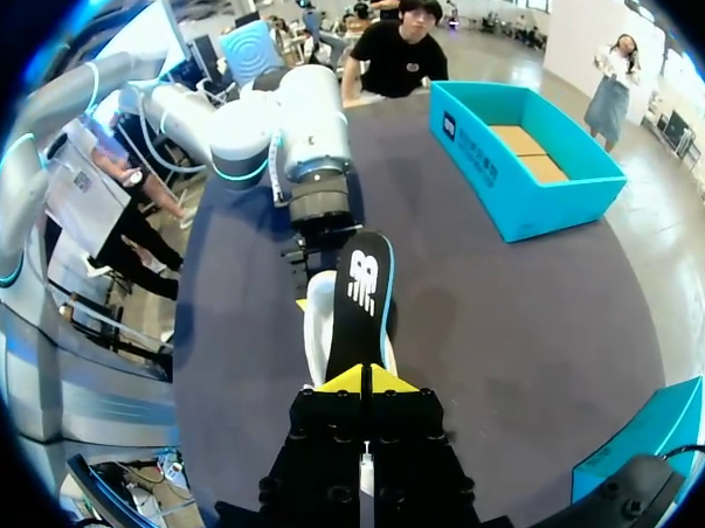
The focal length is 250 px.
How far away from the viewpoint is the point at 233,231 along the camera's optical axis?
19.05 inches

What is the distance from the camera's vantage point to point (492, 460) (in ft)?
0.68

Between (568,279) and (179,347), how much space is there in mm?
725

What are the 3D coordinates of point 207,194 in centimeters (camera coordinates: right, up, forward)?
(-41.0, 19.9, 58.9)

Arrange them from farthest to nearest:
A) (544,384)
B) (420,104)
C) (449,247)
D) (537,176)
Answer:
(420,104), (537,176), (449,247), (544,384)

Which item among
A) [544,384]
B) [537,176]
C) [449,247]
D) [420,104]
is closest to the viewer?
[544,384]

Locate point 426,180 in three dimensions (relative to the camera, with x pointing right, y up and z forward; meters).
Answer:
(0.143, 0.166, 0.451)

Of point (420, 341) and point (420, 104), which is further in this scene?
point (420, 104)

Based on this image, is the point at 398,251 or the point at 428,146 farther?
the point at 428,146

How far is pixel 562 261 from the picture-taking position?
31.6 cm

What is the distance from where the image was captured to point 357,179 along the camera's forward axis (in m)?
0.48

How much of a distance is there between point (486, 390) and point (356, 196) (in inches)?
15.63

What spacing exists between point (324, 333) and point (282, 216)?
0.933 ft

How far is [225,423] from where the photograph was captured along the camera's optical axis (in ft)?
0.97

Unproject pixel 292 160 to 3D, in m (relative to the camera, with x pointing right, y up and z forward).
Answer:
(-0.077, 0.132, 0.288)

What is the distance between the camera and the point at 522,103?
43.7 cm

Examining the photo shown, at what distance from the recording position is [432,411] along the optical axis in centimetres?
7.4

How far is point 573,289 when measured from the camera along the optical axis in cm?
28.8

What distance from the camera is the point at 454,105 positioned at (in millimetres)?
372

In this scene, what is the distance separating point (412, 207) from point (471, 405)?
0.34m

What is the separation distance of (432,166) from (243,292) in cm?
44.3

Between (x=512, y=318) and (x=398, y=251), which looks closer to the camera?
(x=512, y=318)

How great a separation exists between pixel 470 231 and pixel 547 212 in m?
0.14
